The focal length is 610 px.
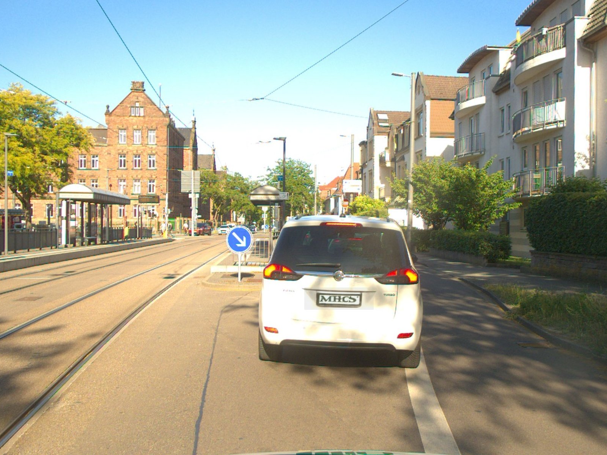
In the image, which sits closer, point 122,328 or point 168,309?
point 122,328

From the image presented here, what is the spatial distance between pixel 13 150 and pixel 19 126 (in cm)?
234

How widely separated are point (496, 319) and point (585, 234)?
6.87 m

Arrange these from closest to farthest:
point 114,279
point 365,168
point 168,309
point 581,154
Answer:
1. point 168,309
2. point 114,279
3. point 581,154
4. point 365,168

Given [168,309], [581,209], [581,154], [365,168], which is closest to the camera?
[168,309]

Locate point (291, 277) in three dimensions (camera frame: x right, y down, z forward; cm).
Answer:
(-12, 49, 636)

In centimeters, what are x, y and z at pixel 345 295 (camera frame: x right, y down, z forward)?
(43, 66, 629)

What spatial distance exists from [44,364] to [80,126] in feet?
184

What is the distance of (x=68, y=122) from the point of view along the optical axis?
5556 centimetres

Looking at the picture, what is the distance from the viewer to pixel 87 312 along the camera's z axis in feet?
35.3

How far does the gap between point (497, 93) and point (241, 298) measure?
86.4ft

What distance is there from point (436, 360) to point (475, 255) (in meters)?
19.0

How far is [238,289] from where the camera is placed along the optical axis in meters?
14.6

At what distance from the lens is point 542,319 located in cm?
1002

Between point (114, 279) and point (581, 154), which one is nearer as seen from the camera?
point (114, 279)

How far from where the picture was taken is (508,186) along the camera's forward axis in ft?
94.4

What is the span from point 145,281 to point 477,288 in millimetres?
8827

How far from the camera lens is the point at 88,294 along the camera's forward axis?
13.6 metres

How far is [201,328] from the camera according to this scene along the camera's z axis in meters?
9.23

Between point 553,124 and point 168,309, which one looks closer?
point 168,309

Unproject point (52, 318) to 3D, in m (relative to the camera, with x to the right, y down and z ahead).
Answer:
(-4.08, 1.41, 10.00)

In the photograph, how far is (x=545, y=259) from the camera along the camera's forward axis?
18316mm

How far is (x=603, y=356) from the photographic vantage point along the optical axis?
7.40m
